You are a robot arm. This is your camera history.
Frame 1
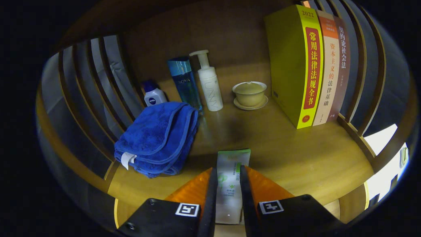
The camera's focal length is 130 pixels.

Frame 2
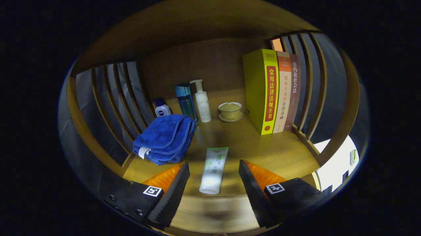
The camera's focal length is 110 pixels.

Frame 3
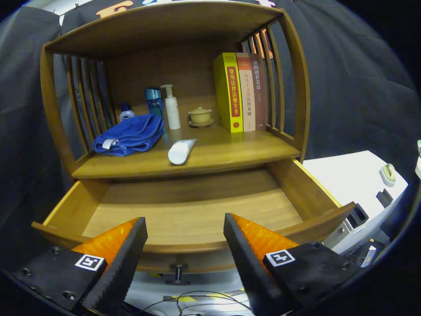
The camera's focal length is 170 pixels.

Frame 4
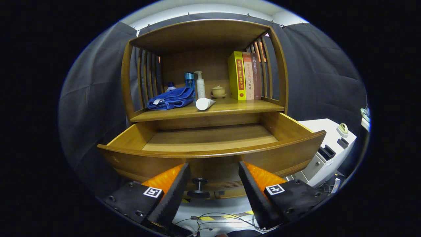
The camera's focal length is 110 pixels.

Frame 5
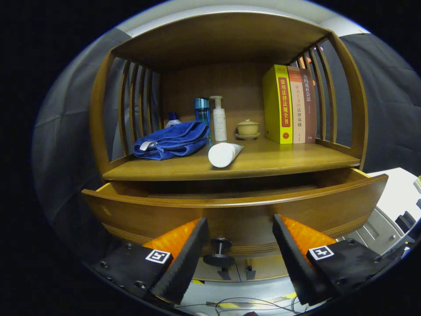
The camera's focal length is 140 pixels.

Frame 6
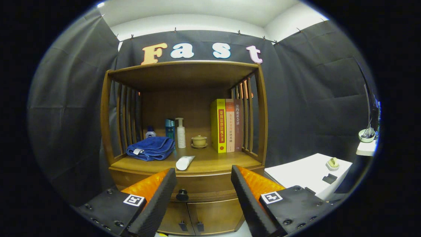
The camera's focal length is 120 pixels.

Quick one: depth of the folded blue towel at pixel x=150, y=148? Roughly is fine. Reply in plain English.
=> I'd estimate 47cm.
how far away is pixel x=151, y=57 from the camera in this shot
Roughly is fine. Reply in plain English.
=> Approximately 68cm.
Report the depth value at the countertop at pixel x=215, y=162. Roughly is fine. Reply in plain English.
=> Its depth is about 45cm.
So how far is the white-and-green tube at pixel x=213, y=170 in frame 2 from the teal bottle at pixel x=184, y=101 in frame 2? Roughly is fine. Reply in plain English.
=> Approximately 25cm.
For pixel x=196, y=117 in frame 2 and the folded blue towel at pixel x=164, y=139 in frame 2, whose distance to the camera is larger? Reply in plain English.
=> That would be pixel x=196, y=117 in frame 2.
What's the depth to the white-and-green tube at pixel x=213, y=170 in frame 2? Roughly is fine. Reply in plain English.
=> Approximately 18cm.
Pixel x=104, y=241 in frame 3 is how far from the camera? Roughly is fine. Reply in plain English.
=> I'd estimate 9cm.
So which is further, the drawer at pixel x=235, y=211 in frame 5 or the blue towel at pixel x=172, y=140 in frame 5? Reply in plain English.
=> Probably the blue towel.
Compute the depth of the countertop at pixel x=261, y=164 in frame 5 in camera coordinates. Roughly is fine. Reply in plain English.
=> Maybe 21cm.
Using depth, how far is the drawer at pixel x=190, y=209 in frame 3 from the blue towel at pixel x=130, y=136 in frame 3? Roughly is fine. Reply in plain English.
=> It's about 24cm.
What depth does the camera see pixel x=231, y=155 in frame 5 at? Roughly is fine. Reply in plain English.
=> Close to 20cm.
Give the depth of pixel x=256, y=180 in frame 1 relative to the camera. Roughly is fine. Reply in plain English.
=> 10cm, roughly.
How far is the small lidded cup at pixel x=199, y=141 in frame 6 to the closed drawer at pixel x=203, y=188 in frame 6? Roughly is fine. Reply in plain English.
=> Roughly 33cm.
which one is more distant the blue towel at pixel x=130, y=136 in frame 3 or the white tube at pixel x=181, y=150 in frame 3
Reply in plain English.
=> Probably the blue towel.
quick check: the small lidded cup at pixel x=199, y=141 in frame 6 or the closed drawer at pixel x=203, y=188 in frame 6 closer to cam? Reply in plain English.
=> Pretty sure it's the closed drawer.
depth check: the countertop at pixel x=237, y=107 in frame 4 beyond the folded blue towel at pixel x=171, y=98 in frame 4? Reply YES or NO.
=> NO.
